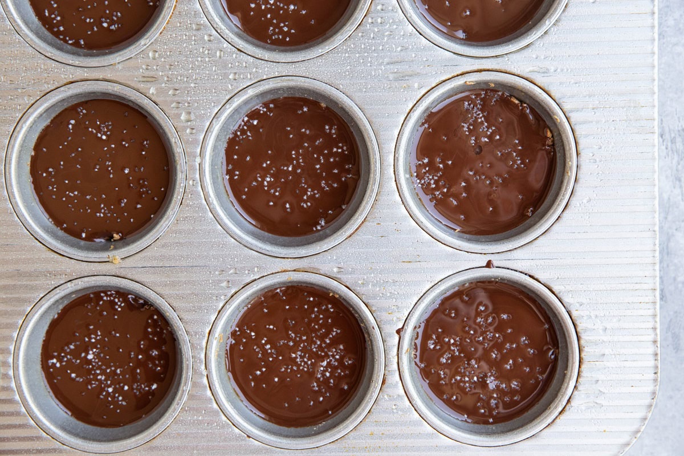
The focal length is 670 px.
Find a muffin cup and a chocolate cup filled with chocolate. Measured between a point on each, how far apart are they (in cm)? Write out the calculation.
Muffin cup: at (536, 411), depth ≈ 26.8 cm
Chocolate cup filled with chocolate: at (294, 179), depth ≈ 26.6 cm
Gap in the image plane ≈ 13.3 cm
Depth gap = 26.8 − 26.6 = 0.2 cm
Total distance = √(gap in the image plane² + depth gap²) = √(13.3² + 0.2²) = 13.3 cm
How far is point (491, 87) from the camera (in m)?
0.263
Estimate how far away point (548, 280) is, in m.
0.262
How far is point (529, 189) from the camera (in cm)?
26.6
